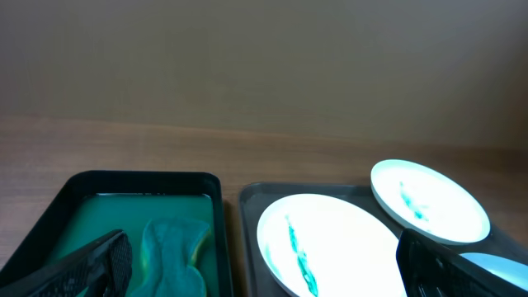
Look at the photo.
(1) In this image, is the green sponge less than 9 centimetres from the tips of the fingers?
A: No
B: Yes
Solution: A
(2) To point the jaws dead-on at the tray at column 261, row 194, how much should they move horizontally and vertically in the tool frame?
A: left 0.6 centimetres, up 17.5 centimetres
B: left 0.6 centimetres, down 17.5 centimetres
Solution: B
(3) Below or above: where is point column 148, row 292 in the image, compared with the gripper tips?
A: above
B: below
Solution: B
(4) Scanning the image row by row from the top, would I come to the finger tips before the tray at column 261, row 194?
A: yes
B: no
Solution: B
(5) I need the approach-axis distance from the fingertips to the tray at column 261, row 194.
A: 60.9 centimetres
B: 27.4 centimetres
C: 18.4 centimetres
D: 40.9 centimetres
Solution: B
